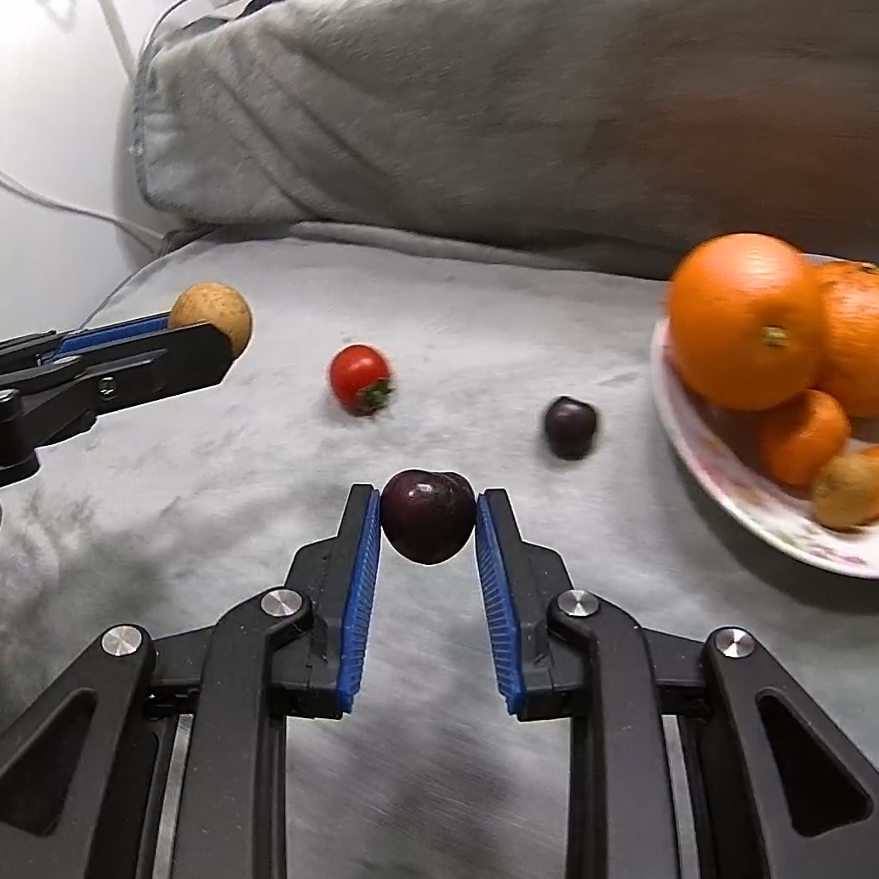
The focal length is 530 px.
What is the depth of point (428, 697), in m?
0.15
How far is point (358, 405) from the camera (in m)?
0.25
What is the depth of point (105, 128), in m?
0.40
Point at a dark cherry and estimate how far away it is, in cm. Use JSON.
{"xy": [426, 516], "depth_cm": 11.6}
